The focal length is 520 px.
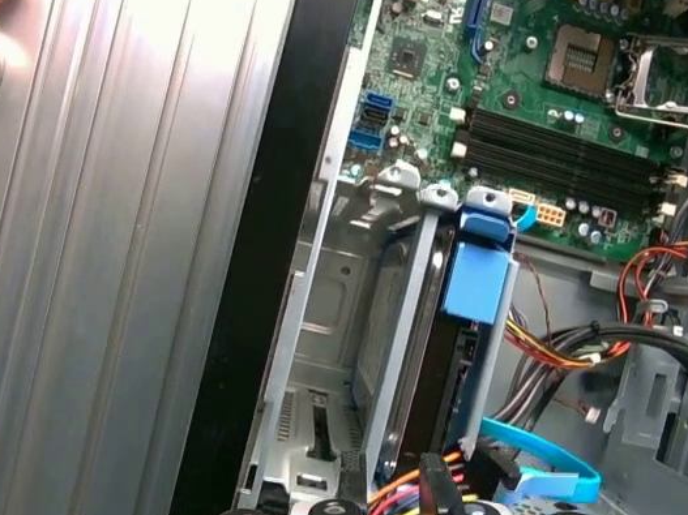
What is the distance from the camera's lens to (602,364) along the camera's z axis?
0.35 meters

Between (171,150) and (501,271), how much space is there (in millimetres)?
243

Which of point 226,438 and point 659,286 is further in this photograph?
point 659,286

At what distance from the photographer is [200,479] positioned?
168 millimetres

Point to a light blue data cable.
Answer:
[558, 456]

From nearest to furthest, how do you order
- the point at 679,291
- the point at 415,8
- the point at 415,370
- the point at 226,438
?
the point at 226,438 < the point at 415,370 < the point at 679,291 < the point at 415,8

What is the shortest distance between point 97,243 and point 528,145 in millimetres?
289

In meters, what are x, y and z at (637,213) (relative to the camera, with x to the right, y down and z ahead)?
(0.199, -0.030, 0.343)

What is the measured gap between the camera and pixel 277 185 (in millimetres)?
169

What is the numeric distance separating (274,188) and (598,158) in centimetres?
25.9

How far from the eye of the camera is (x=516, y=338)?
0.28m

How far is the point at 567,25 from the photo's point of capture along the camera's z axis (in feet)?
1.12

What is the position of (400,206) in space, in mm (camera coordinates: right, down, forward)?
(25, -22, 226)

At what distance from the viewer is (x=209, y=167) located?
34.8 cm

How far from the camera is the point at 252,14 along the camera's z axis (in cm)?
35.0

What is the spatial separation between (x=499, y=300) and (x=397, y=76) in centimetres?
19.3

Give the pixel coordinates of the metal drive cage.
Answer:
[358,353]

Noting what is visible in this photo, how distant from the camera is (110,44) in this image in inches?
13.46

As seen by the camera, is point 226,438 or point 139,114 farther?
point 139,114

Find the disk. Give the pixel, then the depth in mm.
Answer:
(469, 288), 191 mm
